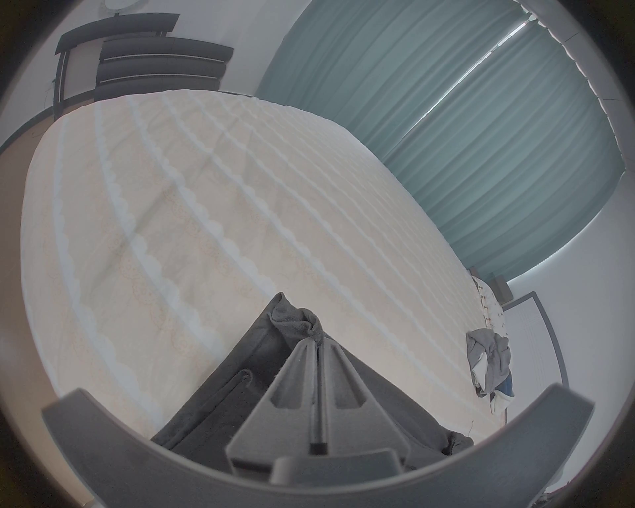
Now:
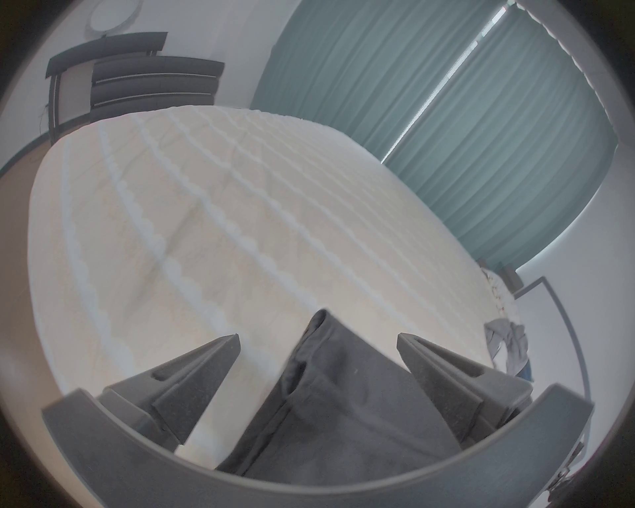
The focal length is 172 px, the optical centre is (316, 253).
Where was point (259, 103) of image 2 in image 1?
[264, 91]
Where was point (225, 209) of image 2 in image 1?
[198, 193]
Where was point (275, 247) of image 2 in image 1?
[241, 233]
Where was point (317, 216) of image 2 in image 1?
[294, 206]
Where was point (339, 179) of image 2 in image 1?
[327, 172]
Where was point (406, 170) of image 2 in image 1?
[406, 172]
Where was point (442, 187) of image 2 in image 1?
[439, 191]
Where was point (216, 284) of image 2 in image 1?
[176, 264]
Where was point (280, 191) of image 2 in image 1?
[259, 179]
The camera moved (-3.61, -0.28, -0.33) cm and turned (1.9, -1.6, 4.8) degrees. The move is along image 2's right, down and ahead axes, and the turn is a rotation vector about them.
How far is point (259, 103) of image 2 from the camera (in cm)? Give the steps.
In image 1: (264, 91)
Lens distortion: too large to triangulate
Estimated depth ≈ 148.7 cm
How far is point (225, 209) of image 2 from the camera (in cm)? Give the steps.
In image 1: (198, 193)
Lens distortion: too large to triangulate
Estimated depth ≈ 19.2 cm
